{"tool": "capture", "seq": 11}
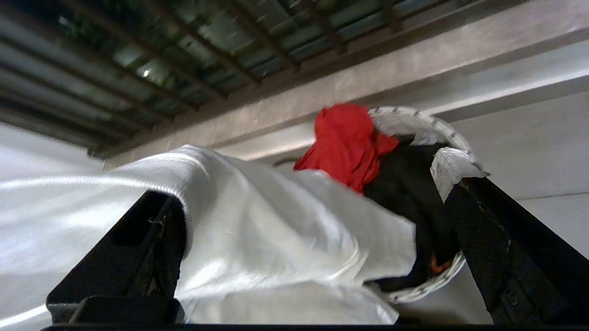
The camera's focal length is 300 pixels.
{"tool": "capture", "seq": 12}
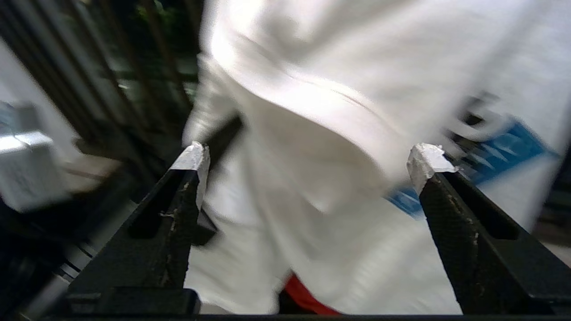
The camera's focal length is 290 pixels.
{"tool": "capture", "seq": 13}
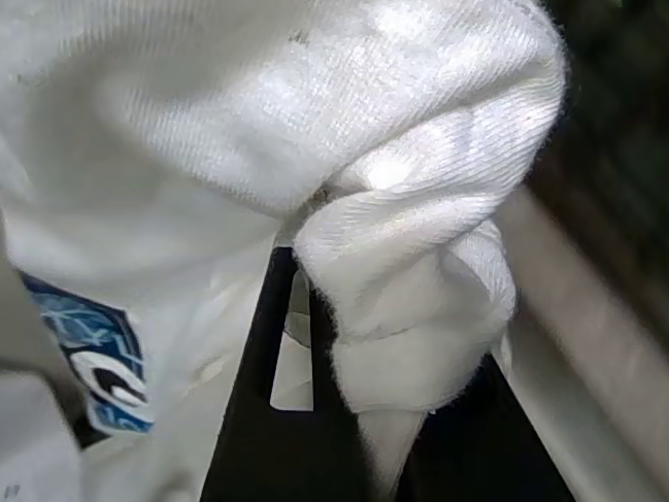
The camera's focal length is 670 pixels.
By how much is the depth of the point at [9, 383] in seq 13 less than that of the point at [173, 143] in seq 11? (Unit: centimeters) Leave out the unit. 40.5
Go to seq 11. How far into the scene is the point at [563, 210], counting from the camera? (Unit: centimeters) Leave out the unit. 64.6
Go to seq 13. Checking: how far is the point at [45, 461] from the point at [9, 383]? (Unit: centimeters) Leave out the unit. 9.9
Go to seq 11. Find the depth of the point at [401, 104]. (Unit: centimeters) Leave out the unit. 76.2
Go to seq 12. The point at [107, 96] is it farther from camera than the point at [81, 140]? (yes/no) no
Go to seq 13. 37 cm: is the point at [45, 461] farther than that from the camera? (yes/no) yes
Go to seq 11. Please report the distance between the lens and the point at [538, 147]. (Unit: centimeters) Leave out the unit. 70.9
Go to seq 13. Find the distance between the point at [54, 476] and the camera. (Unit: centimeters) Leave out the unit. 71.3
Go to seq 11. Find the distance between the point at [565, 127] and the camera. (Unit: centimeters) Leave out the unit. 68.9
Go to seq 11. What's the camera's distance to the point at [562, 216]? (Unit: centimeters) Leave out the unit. 64.5
